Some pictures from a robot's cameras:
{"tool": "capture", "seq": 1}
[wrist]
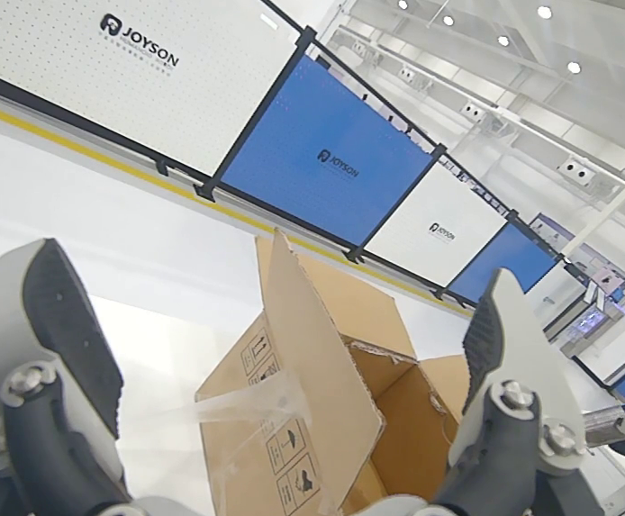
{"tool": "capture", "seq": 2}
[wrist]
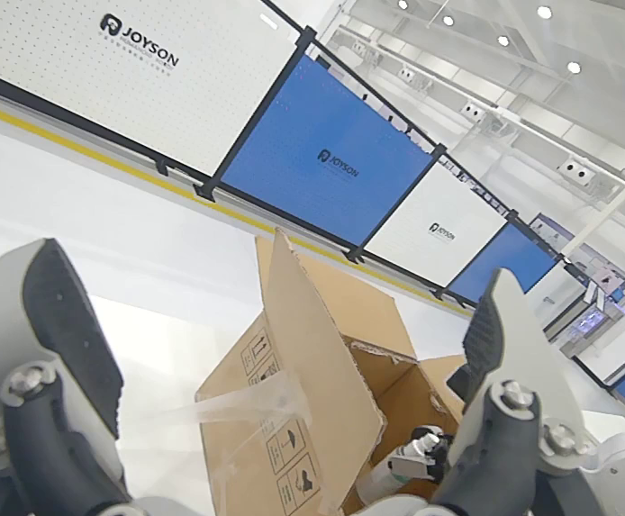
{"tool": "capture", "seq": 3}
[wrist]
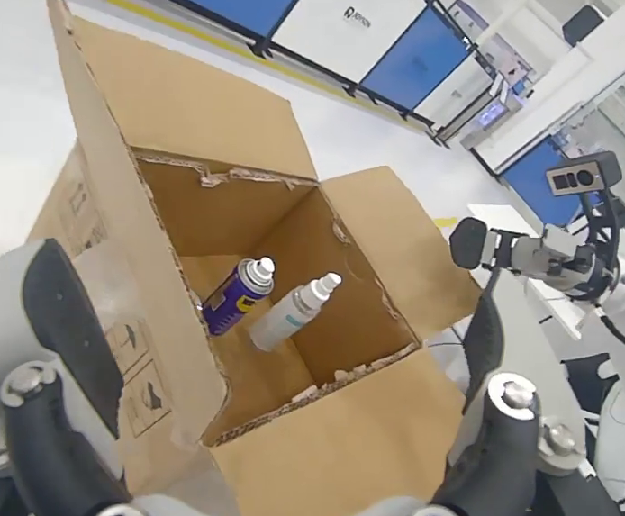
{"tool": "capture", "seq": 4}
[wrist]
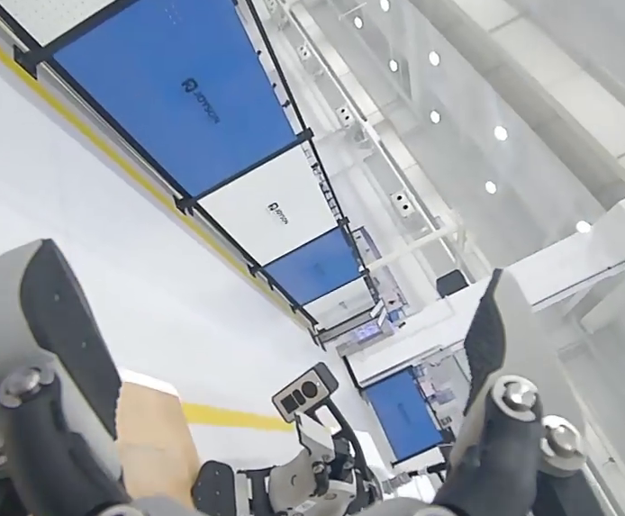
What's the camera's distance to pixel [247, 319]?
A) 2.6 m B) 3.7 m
B) 3.7 m
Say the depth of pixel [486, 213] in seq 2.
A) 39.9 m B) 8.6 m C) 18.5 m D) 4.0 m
D) 4.0 m
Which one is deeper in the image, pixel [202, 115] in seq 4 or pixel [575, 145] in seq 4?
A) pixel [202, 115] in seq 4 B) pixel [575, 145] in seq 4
B) pixel [575, 145] in seq 4
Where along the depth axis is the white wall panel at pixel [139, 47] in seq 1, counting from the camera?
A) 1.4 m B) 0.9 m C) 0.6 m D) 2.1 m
D) 2.1 m
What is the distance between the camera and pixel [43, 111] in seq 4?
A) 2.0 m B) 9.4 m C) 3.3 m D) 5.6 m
A) 2.0 m
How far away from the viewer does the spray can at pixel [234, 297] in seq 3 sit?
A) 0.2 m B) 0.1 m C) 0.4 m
C) 0.4 m
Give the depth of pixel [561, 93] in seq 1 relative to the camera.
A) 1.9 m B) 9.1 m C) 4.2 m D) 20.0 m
B) 9.1 m
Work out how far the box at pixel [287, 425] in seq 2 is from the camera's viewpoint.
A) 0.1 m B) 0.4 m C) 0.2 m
B) 0.4 m
